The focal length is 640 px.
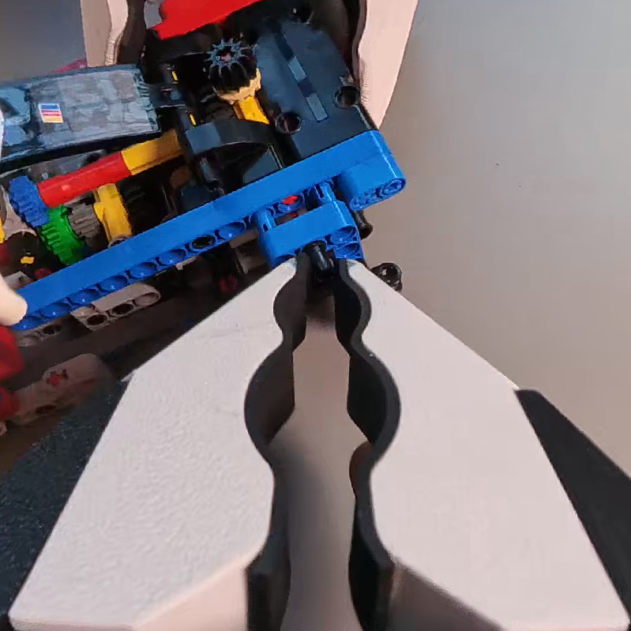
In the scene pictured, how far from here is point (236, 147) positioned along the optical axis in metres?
0.157

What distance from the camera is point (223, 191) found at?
16.0cm

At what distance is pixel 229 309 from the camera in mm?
113

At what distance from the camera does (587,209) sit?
0.195 m

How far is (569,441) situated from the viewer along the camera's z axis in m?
0.085

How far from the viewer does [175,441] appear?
0.280ft

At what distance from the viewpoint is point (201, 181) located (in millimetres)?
162

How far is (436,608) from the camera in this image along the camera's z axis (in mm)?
67

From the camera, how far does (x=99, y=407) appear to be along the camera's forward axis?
0.301 ft
